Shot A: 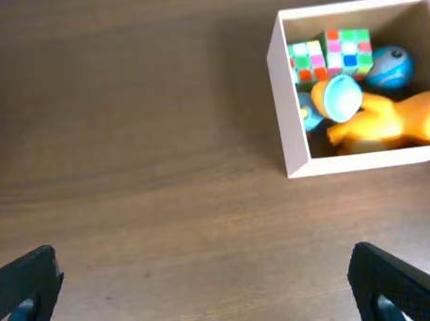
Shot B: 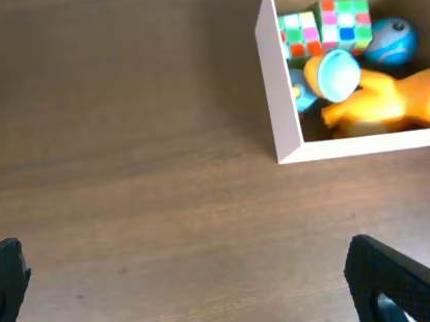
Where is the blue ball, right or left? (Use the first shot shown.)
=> Right.
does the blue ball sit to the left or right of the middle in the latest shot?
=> Right.
